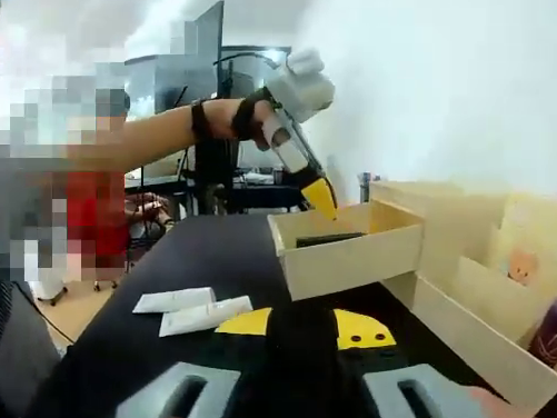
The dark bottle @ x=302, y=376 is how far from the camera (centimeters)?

16.8 centimeters.

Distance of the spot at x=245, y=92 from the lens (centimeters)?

128.2 centimeters.

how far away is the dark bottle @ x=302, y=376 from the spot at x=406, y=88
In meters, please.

0.748 meters.

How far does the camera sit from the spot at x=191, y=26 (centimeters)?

64.5 centimeters.

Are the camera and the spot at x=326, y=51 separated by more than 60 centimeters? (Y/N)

Y.

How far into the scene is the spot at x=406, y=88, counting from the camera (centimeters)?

56.7 centimeters.

